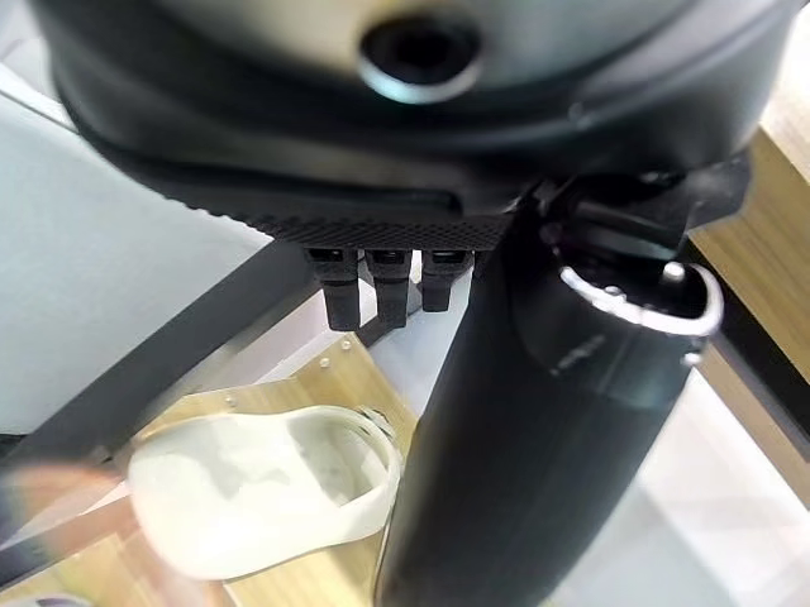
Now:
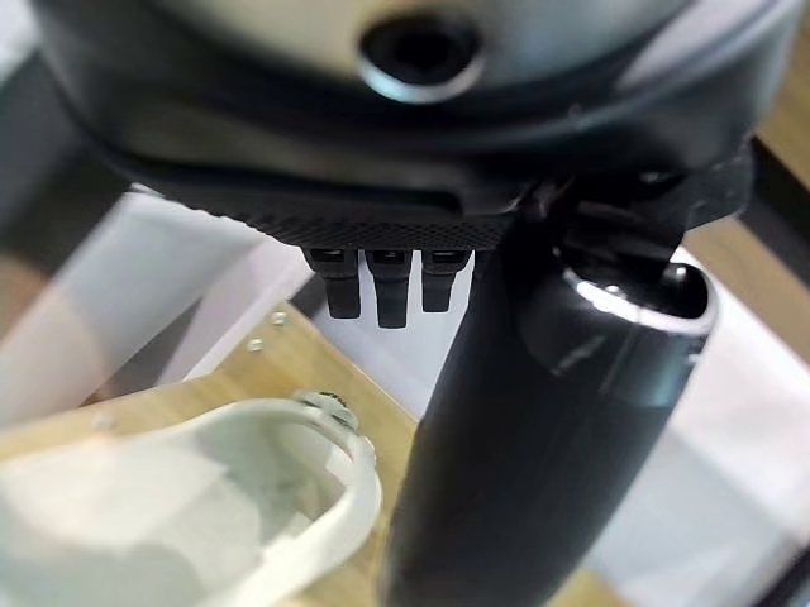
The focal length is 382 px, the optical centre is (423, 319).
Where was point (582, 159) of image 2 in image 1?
on the gripper
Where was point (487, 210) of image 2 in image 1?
on the gripper
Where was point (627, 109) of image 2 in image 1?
on the gripper
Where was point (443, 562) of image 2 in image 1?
on the gripper
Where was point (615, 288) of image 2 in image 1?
on the gripper
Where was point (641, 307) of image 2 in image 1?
on the gripper
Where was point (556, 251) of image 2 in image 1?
on the gripper
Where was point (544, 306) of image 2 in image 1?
on the gripper
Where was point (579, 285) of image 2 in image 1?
on the gripper
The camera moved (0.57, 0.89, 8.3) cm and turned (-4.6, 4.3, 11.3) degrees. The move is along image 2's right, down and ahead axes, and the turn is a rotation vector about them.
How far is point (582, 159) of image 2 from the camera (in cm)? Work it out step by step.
Match in image 1: it moves with the camera, so can't triangulate
Estimated depth ≈ 5.3 cm
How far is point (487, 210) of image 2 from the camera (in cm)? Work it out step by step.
Match in image 1: it moves with the camera, so can't triangulate
Estimated depth ≈ 6.5 cm
